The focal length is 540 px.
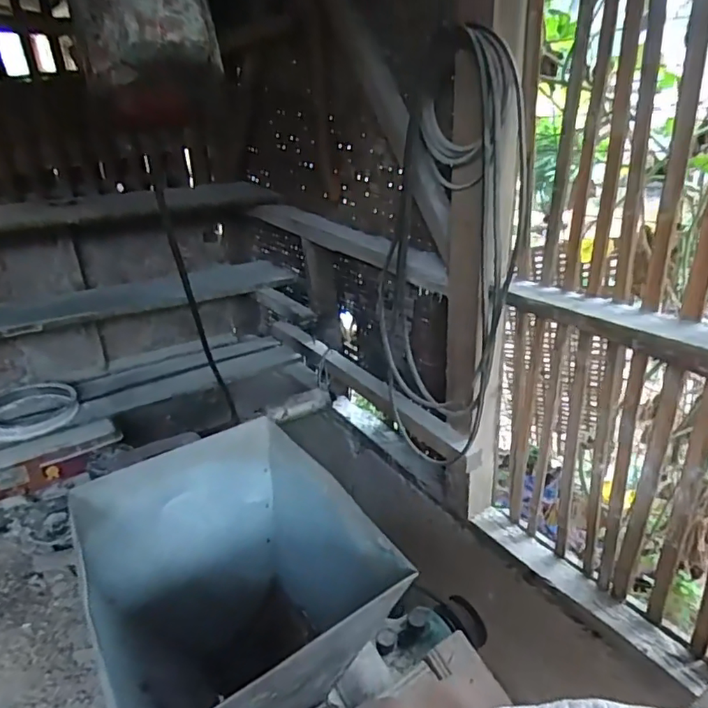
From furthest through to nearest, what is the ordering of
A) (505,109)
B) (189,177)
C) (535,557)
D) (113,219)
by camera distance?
1. (189,177)
2. (113,219)
3. (535,557)
4. (505,109)

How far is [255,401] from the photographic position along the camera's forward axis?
2.03 metres

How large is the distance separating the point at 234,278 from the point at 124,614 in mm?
1721

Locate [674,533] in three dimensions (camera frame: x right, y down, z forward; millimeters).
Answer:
(589, 329, 997)

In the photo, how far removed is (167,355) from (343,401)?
0.78m

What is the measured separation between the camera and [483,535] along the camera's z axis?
4.411ft

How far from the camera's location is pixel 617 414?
1004 millimetres

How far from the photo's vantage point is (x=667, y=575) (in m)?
1.03

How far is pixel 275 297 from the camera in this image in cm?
179.4

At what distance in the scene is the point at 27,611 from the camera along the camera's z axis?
5.491 ft

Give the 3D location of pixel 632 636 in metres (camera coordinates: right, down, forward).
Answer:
(0.553, 0.560, 1.074)

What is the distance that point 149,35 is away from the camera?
542 mm

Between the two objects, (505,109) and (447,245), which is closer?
(505,109)

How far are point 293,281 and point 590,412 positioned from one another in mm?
1140

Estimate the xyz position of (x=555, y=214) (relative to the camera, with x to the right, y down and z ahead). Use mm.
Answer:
(362, -252, 975)

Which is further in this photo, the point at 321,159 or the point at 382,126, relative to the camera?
the point at 321,159

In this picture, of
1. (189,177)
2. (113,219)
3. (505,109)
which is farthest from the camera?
(189,177)

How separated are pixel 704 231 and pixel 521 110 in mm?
335

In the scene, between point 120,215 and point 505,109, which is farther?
point 120,215

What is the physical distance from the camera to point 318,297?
1.65m

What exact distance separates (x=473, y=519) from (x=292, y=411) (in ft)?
1.96

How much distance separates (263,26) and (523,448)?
1.40 metres

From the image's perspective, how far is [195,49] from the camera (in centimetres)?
57.6
